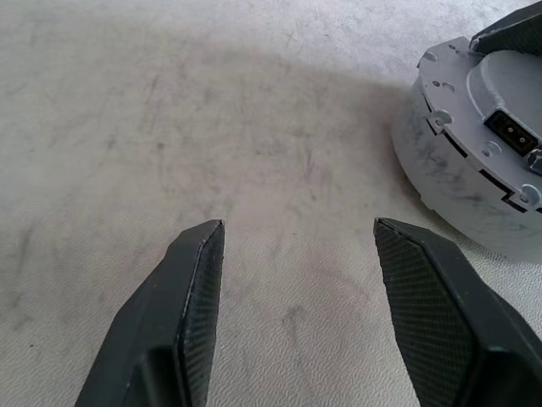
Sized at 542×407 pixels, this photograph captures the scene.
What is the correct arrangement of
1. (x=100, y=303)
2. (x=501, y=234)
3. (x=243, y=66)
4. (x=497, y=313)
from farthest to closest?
(x=243, y=66) → (x=501, y=234) → (x=100, y=303) → (x=497, y=313)

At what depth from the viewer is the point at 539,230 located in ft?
0.387

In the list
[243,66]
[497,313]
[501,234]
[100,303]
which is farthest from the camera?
[243,66]

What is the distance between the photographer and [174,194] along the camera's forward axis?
0.124 metres

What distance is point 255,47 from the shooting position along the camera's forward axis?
0.597 feet

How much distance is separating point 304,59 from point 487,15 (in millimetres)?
170

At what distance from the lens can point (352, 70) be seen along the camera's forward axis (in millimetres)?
189

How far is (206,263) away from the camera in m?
0.087

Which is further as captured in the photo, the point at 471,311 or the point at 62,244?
the point at 62,244

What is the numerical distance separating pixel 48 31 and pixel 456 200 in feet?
0.588

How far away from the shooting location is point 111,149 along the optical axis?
12.9 cm

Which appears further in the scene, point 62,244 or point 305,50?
point 305,50

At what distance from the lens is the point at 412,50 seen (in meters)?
0.214

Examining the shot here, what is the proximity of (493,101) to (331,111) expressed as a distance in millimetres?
62

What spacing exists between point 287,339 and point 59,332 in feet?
0.195

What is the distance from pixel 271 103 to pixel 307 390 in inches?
4.41

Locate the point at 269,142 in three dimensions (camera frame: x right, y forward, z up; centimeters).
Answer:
(-0.1, 14.8, 2.4)

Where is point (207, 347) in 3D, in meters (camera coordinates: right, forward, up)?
(-0.014, 0.084, -0.032)

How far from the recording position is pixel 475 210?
125mm

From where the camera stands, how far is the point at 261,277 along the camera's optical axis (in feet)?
0.370

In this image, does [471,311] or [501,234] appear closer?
[471,311]

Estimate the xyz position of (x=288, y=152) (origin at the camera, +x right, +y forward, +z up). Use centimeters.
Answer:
(0.6, 14.7, 2.0)

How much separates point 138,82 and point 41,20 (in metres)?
0.059
